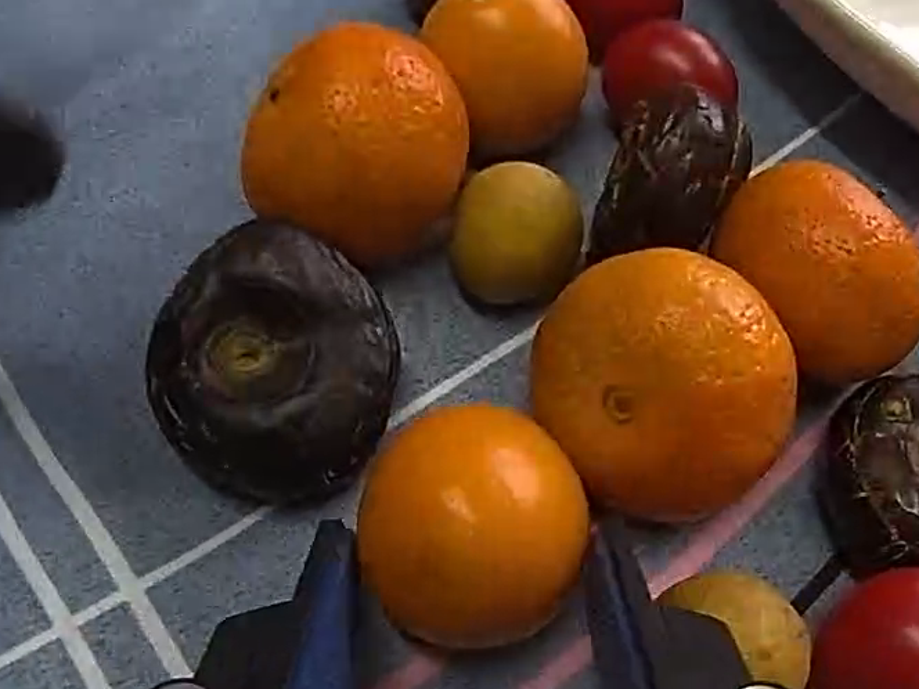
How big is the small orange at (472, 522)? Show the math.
True span: about 3.6 cm
Opposite edges: (458, 404), (489, 651)
Apparent span = sqrt((489 - 458)^2 + (651 - 404)^2) = 249 px
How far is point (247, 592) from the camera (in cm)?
13.1
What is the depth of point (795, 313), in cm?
13.8
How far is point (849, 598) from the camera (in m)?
0.12
